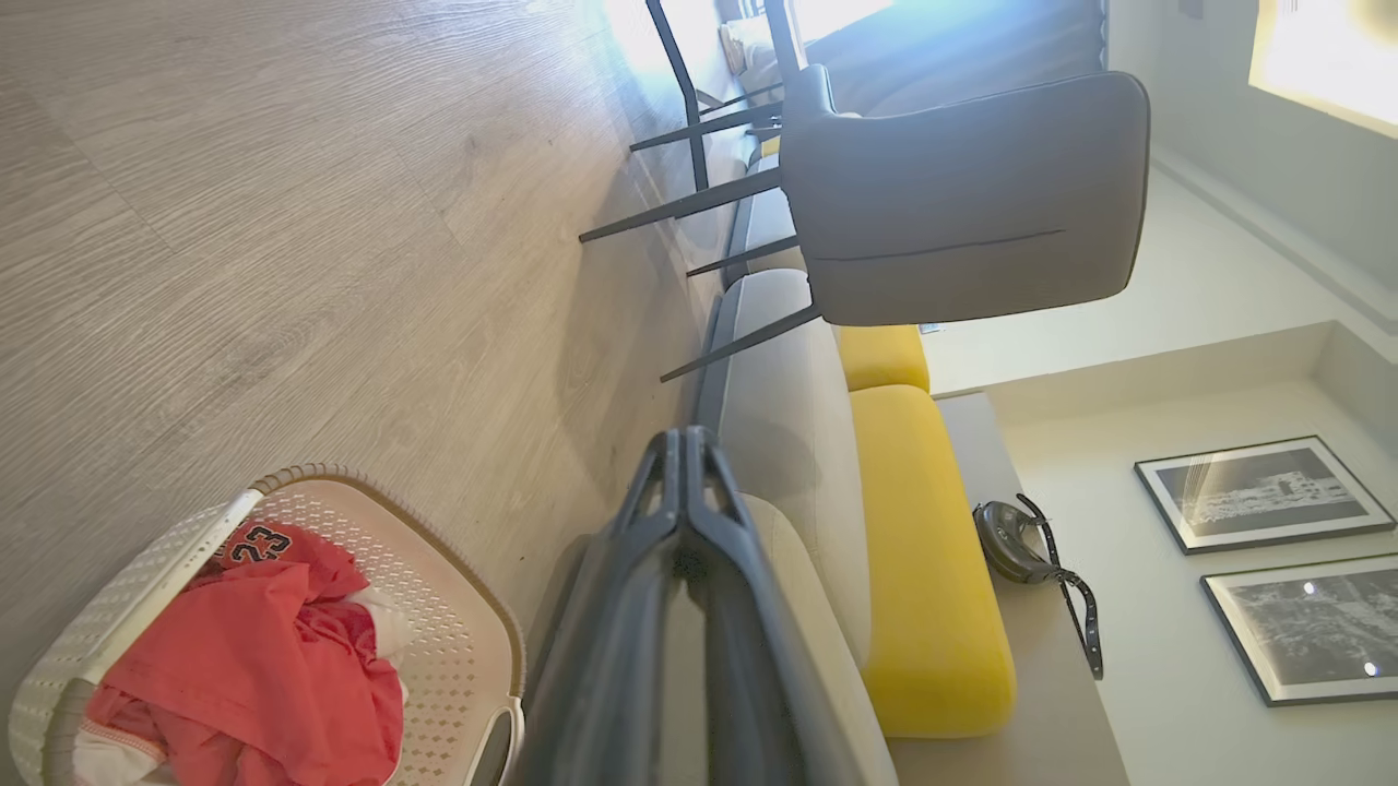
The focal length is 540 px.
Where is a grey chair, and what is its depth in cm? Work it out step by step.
Location: (961, 198)
Edges: (633, 216), (1149, 119)
Size in pixels = √((1149 - 633)² + (216 - 119)²) = 525 px
Physical size ≈ 82.6 cm
Distance from the camera = focal length × physical size / size in pixels = 540 × 82.6 / 525 = 85.0 cm
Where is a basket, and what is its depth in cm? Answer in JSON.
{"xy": [459, 656], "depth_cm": 47.3}
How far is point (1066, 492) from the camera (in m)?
2.200
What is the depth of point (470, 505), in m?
0.651
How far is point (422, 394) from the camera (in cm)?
62.1
